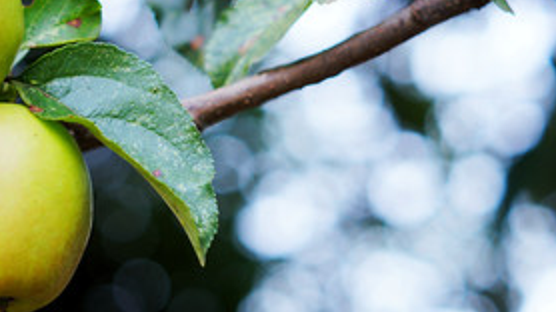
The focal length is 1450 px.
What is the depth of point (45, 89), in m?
0.486
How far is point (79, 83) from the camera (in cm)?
48.5
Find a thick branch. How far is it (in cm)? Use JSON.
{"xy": [375, 37], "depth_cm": 51.0}
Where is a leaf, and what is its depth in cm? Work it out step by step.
Location: (131, 125)
Endpoints: (51, 53), (217, 209)
Span in the image = √((217 - 51)² + (209 - 53)²) = 228 px
Actual span ≈ 7.4 cm
Depth = focal length × actual span / span in the image = 1450 × 7.4 / 228 = 47.1 cm
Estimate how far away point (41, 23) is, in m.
0.510
